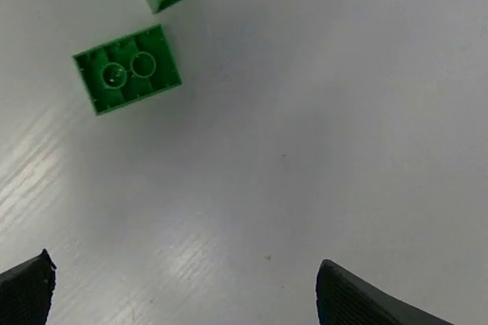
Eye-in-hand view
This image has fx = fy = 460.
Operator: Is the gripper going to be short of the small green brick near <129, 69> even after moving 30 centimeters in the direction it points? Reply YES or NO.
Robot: NO.
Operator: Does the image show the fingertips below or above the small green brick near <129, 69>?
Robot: Below.
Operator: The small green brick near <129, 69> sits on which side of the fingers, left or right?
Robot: left
